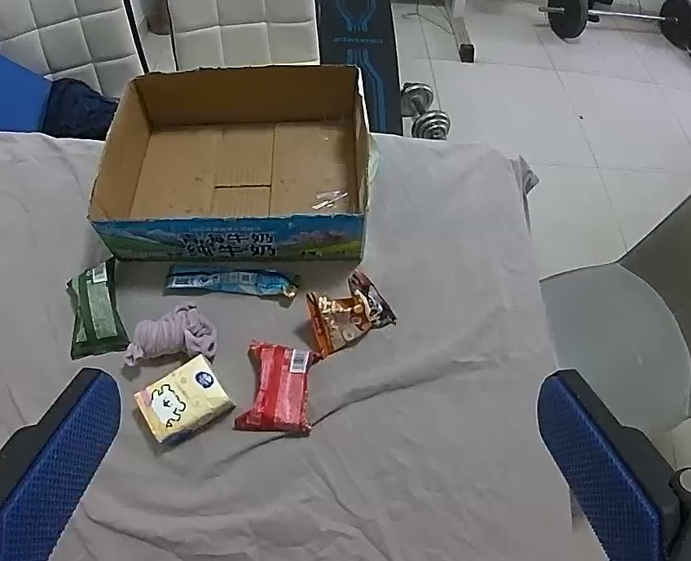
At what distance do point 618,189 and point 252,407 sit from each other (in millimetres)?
1634

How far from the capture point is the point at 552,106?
1829 mm

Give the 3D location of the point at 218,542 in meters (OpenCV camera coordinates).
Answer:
(-0.128, 0.278, 0.461)

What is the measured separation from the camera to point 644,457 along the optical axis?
8.1 centimetres

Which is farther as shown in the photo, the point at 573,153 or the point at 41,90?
the point at 573,153

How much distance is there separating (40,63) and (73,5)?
0.19 m

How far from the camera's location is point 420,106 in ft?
5.52

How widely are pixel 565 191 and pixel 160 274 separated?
57.42 inches

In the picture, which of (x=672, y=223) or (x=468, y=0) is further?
(x=468, y=0)

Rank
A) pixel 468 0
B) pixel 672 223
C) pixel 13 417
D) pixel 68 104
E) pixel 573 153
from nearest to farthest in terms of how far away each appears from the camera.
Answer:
pixel 13 417, pixel 672 223, pixel 68 104, pixel 573 153, pixel 468 0

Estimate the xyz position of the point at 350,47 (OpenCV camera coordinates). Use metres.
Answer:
(0.023, -0.841, 1.678)

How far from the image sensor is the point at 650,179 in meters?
1.67

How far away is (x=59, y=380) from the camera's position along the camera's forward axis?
1.751 feet

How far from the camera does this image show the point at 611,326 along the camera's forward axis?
2.973ft

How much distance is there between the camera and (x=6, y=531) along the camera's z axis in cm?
6.5

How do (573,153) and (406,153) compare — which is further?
(573,153)

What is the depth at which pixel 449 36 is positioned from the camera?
2.02m

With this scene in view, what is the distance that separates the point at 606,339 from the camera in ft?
2.93

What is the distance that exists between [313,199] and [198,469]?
375 mm

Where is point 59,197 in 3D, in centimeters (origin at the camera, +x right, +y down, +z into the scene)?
(-43.3, -11.6, 66.1)

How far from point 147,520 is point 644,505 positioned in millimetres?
525

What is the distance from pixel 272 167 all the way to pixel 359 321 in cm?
27.2

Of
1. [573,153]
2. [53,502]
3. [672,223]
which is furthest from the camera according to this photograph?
[573,153]
